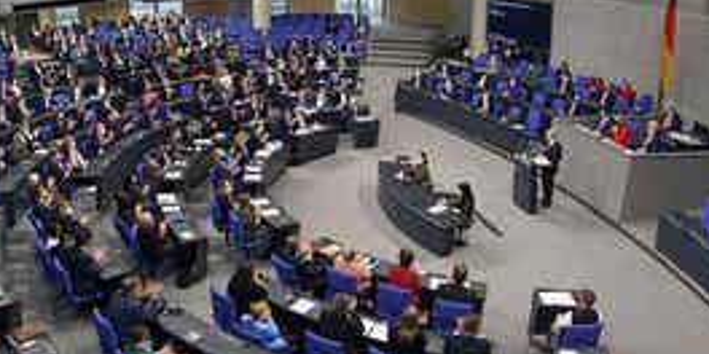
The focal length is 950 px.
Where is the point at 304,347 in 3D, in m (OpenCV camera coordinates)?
(-0.53, 1.78, 10.09)

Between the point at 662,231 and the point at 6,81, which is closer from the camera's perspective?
the point at 662,231

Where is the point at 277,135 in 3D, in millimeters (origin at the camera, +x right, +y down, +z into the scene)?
(-1514, -822, 18581)

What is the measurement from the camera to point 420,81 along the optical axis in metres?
23.6

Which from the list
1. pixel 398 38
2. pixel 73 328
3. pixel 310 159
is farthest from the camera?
pixel 398 38

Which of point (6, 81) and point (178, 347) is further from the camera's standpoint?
point (6, 81)

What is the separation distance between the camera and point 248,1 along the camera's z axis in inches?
1396

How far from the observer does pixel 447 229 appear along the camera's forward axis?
46.1ft

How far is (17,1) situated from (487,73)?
13.6m

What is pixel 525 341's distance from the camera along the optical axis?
11469 millimetres

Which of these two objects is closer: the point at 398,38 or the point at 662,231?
the point at 662,231

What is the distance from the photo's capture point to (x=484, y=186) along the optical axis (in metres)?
17.7

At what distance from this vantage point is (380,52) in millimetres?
32179

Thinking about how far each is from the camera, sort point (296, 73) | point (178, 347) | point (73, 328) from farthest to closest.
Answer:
1. point (296, 73)
2. point (73, 328)
3. point (178, 347)

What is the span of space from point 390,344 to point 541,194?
733cm

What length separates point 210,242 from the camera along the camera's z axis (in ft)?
47.0

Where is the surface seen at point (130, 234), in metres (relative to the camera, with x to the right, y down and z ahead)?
(-3.07, 0.78, 12.91)

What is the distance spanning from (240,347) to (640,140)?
955cm

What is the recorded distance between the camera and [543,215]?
53.0 ft

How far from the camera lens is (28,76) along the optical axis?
23.0m

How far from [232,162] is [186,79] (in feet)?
24.1

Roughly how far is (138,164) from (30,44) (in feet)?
46.9

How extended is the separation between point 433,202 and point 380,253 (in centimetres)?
118
